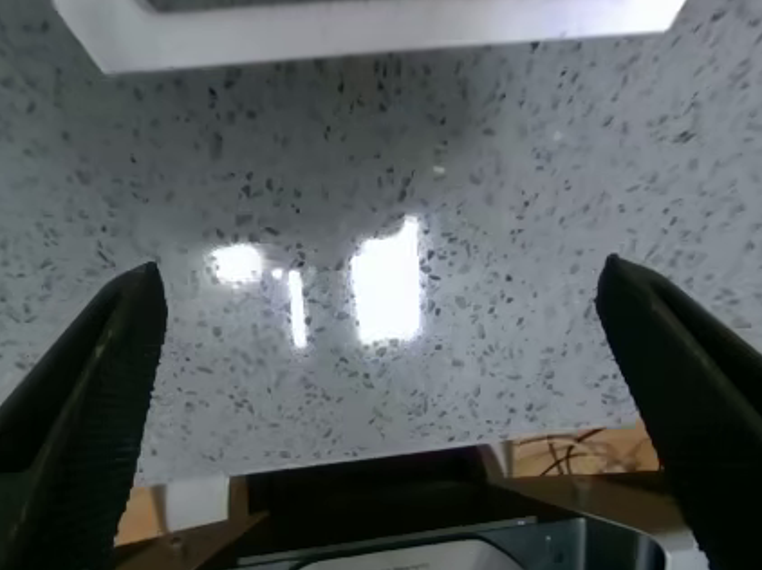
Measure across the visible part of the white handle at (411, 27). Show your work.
Actual size ~ 13.4 cm
Endpoints: (71, 27), (667, 27)
Apparent size = 667 - 71 = 596 px
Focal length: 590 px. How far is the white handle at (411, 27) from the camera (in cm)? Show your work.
Distance = focal length * actual size / apparent size = 590 * 13.4 / 596 = 13.3 cm
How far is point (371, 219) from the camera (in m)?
0.179
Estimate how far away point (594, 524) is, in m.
0.301
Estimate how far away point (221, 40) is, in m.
0.127
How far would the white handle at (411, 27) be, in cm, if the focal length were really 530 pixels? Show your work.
Distance = focal length * actual size / apparent size = 530 * 13.4 / 596 = 11.9 cm
